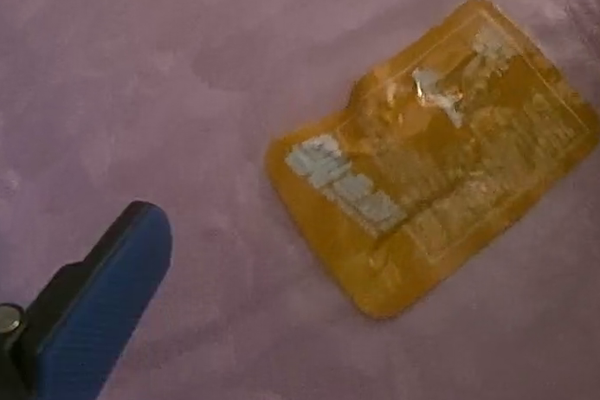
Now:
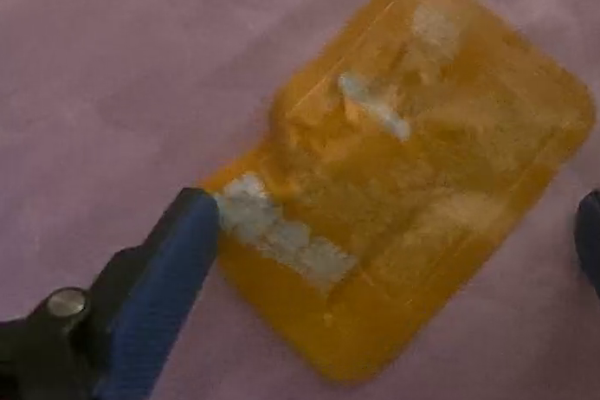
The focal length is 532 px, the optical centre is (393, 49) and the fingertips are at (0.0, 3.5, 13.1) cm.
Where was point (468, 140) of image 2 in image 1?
[505, 138]
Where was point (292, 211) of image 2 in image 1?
[360, 167]
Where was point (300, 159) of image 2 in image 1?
[374, 128]
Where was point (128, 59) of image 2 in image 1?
[228, 26]
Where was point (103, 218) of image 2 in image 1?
[178, 155]
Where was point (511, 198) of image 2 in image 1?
[530, 188]
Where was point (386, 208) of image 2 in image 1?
[434, 178]
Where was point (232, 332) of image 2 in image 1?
[285, 261]
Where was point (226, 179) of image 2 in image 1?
[305, 136]
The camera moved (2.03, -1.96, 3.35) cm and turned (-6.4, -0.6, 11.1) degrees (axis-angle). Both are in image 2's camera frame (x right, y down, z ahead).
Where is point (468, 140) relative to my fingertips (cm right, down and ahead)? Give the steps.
In image 1: (505, 138)
Lens distortion: small
Corrected for the turn = (505, 138) rotated by (6.4, 0.6, -11.1) degrees = (519, 55)
Shift in y = 55 - 140 = -85 px
Pixels from centre = 55 - 49 = 6 px
Depth = (focal length × move down - pixels from centre × move ahead) / shift = (532 × (-1.96) - 6 × 3.35) / (-85) = (-1042.72 - 20.1) / (-85) = -1062.82 / (-85) = 12.5 cm
Right of the camera = (x - centre x) × depth / focal length = (468 - 393) × 12.5 / 532 = 1.8 cm
Down from the camera = (y - centre y) × depth / focal length = (140 - 49) × 12.5 / 532 = 2.1 cm
Offset = (right, down, depth) - fingertips = (1.8, 2.1, 12.5) - (0.0, 3.5, 13.1) = (1.8, -1.4, -0.6) cm
Between the fingers? maybe
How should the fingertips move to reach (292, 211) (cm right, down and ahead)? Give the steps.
In image 1: (360, 167)
Lens distortion: small
Corrected for the turn = (360, 167) rotated by (6.4, 0.6, -11.1) degrees = (383, 110)
Shift in y = 110 - 211 = -101 px
Pixels from centre = 110 - 49 = 61 px
Depth = (focal length × move down - pixels from centre × move ahead) / shift = (532 × (-1.96) - 61 × 3.35) / (-101) = (-1042.72 - 204.35) / (-101) = -1247.07 / (-101) = 12.3 cm
Right of the camera ≈ -2.5 cm
Down from the camera ≈ 3.9 cm
Offset = (right, down, depth) - fingertips = (-2.5, 3.9, 12.3) - (0.0, 3.5, 13.1) = (-2.5, 0.4, -0.8) cm
Between the fingers? maybe
